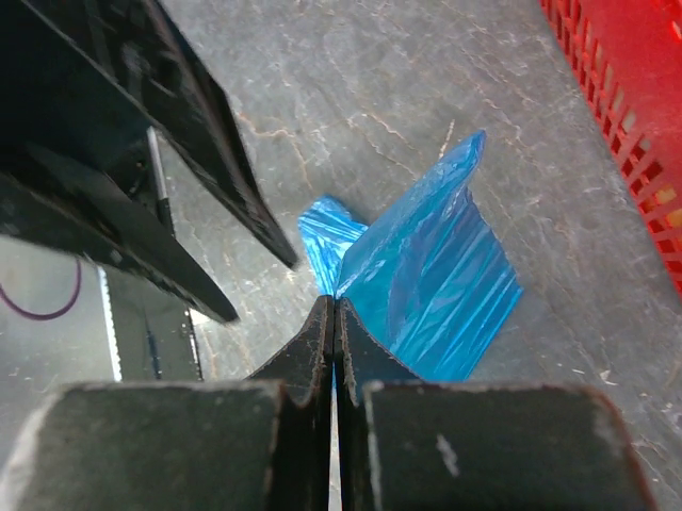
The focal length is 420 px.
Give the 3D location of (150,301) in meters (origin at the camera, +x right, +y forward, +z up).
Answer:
(-0.224, 0.494, -0.053)

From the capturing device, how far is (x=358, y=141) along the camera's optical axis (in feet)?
1.348

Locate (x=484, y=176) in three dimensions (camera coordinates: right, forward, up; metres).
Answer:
(0.126, 0.360, 0.070)

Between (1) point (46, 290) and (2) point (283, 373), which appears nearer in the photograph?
(2) point (283, 373)

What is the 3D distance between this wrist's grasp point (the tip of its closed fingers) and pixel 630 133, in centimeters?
21.6

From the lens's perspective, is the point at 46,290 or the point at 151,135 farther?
the point at 46,290

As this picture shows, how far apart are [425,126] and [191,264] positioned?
294 millimetres

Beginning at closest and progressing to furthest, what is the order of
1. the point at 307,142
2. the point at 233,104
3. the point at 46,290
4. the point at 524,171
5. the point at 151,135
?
the point at 524,171 → the point at 307,142 → the point at 233,104 → the point at 151,135 → the point at 46,290

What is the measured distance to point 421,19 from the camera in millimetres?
398

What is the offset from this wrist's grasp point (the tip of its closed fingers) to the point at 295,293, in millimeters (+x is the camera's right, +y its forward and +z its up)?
(-42, 271, -19)

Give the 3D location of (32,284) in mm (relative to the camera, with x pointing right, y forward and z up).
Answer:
(-435, 586, -39)

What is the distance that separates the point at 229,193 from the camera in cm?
13.1

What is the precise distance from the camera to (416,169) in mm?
385

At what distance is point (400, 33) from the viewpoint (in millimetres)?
405

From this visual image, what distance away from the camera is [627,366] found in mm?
306

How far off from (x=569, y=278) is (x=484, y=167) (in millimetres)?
115

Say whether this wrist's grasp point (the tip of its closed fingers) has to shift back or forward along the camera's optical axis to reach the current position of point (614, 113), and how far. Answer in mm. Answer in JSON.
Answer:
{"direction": "forward", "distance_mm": 114}

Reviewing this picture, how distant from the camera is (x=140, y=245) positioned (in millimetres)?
130

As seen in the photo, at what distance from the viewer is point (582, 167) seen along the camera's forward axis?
1.086 ft

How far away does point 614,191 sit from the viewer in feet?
1.053

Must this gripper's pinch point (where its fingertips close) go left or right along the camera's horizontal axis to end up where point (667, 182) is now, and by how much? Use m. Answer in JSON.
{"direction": "right", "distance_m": 0.179}

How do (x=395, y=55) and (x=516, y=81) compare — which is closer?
(x=516, y=81)

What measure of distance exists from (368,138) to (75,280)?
1.415ft

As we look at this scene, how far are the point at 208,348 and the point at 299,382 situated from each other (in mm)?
410

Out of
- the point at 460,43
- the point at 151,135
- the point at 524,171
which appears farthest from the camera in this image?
the point at 151,135

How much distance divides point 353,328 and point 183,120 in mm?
73

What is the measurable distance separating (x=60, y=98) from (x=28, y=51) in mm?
19
